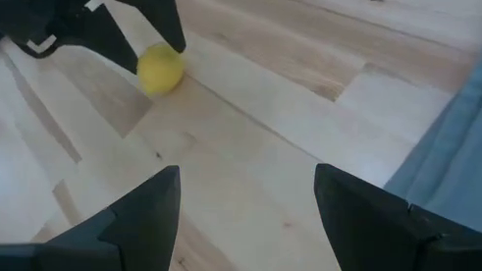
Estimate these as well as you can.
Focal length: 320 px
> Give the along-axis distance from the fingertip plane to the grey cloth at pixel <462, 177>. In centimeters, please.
About 6.0cm
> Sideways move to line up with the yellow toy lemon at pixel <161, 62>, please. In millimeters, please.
62mm left
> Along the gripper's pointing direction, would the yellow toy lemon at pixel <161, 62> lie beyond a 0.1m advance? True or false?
True
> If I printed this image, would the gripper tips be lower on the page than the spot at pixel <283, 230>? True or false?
False
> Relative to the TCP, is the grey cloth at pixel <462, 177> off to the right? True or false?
True
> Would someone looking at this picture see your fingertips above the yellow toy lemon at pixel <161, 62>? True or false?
False
